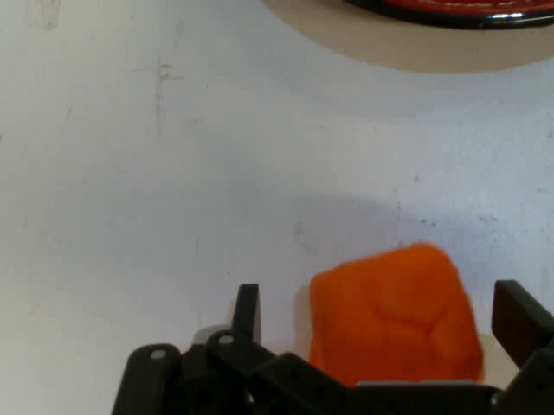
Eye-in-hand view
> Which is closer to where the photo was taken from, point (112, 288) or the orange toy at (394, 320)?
orange toy at (394, 320)
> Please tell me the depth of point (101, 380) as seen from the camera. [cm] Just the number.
23.1
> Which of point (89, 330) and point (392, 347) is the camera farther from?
point (89, 330)
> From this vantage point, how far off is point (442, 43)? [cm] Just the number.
23.7
